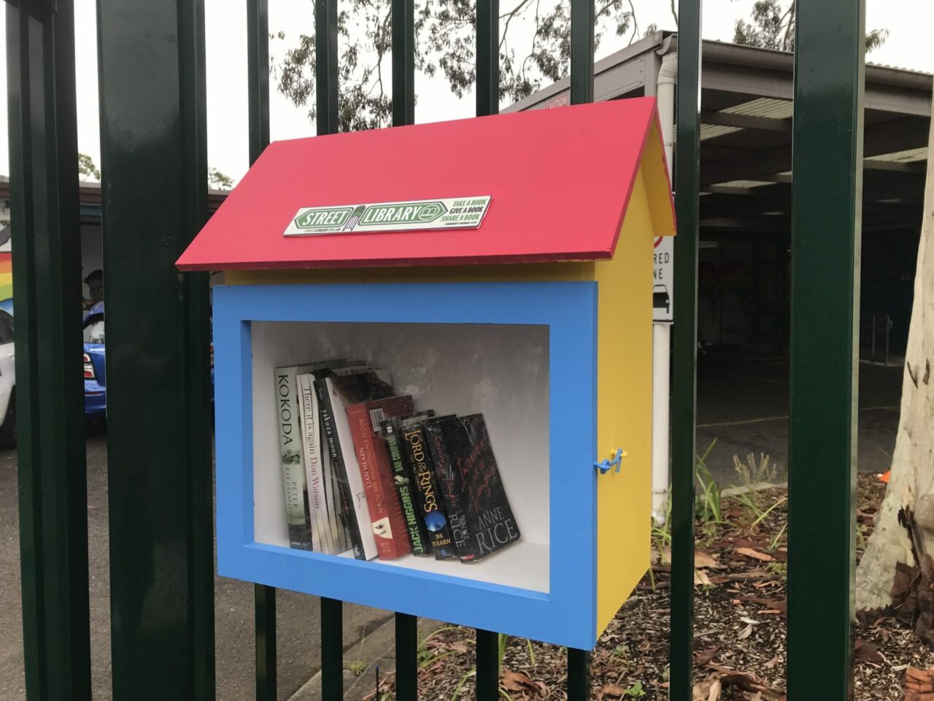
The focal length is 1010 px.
Q: The vertical fence bar at (487,106) is how far from the camera, in metres?
A: Looks like 1.32 metres.
Q: So how far away from us is the spot at (67,152) in this picture, in metres?
A: Roughly 1.51 metres from the viewpoint.
Q: Let me check the distance from the red gabled roof at (446,158) to the book at (292,456). Answer in metres.
A: Straight line: 0.44 metres.
Q: For this image, determine the depth of the red gabled roof at (446,158). Answer in metres.
A: It's roughly 1.22 metres from the lens.
Q: What's the range from the camera to the book at (292,456), in metres?
A: I'd say 1.34 metres.
Q: Not the pixel distance, the real one: how far is the spot at (806,31) from the paperback book at (344,450), in metres?
A: That's roughly 0.73 metres.
Q: Work out whether the spot at (806,31) or the spot at (117,287) is the more distant one.
A: I think the spot at (117,287).
Q: Estimate the true distance between the spot at (117,287) and the vertical fence bar at (487,106). Answer in metres.
A: 0.58 metres
